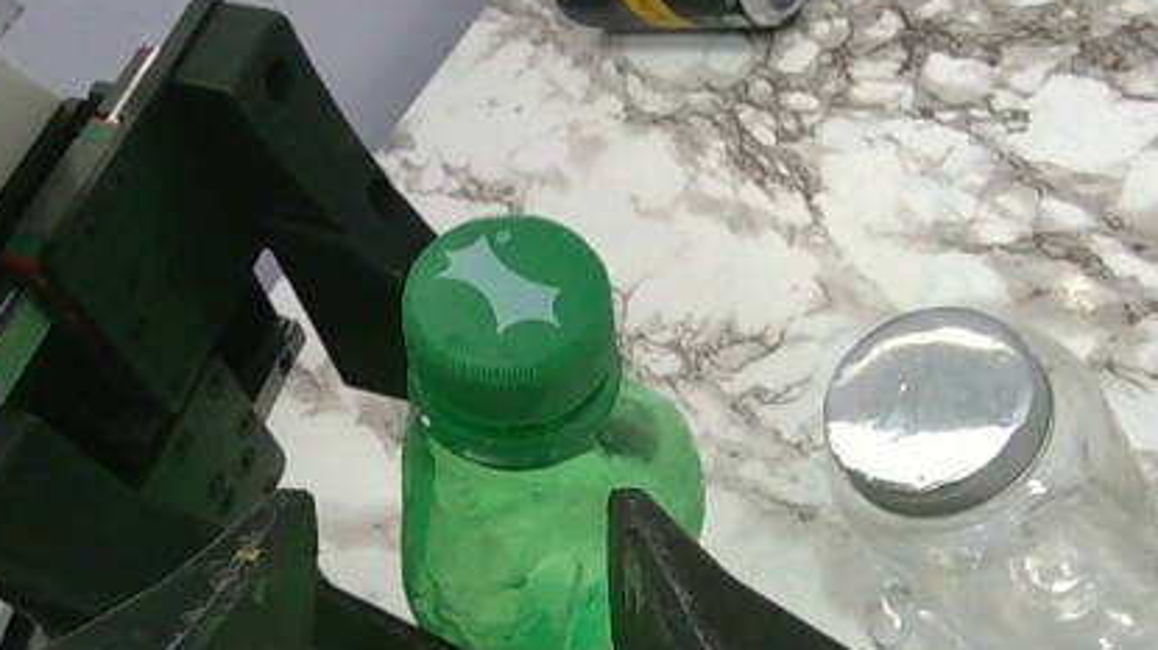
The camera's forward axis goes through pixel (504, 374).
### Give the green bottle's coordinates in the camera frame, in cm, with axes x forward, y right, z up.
(15.2, 0.4, -0.7)

